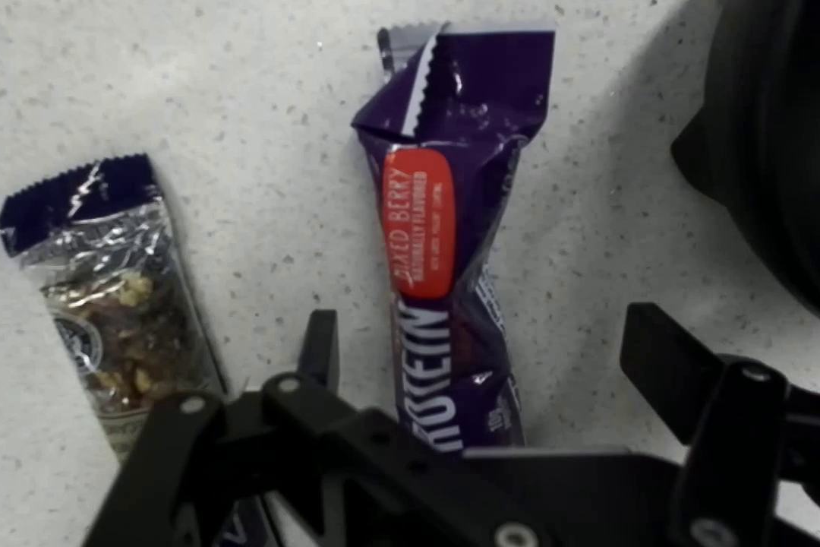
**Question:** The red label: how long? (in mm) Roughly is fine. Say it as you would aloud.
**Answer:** thirty-seven millimetres

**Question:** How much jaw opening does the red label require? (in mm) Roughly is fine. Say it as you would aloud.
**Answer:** eighteen millimetres

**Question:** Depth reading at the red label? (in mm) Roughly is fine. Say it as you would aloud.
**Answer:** one hundred thirty-four millimetres

